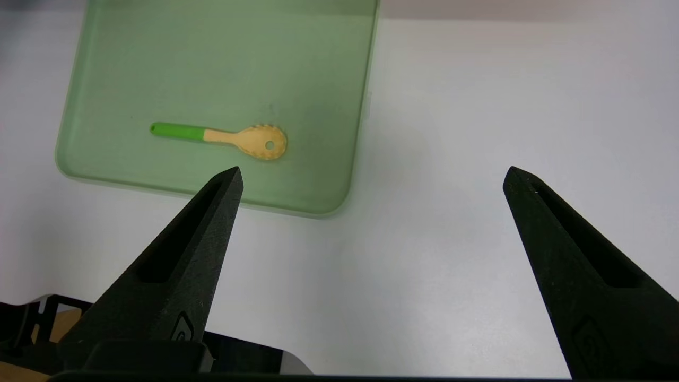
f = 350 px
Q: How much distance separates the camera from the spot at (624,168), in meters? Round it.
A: 0.32 meters
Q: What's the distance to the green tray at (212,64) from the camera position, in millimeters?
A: 411 millimeters
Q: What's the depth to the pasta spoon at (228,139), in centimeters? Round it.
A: 38 centimeters
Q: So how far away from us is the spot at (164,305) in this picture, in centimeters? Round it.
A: 7 centimeters
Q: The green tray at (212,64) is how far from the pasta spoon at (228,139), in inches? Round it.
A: 4 inches
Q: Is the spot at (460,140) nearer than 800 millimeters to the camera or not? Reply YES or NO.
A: YES
